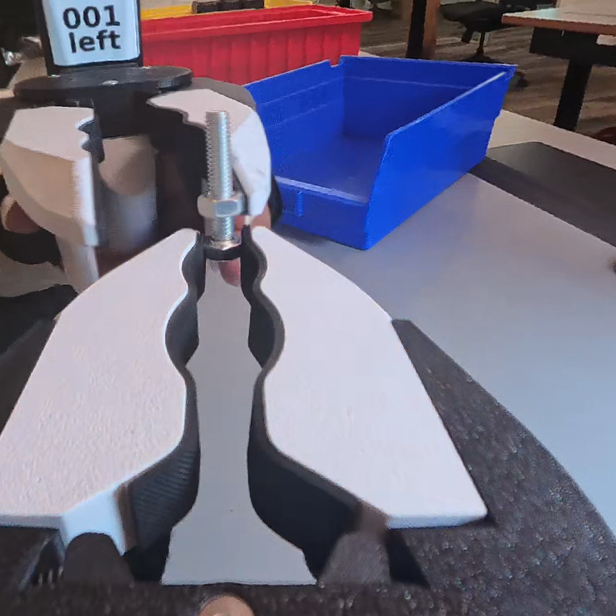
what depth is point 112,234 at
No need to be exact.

Depth: 188 mm.

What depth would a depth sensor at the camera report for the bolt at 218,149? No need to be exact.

It's 113 mm away.

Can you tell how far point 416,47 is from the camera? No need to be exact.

The camera is 3331 mm from point 416,47.

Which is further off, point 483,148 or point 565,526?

Point 483,148 lies farther out.

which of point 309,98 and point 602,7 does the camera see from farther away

It would be point 602,7.

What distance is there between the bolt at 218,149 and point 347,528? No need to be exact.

I'd say 82 mm.

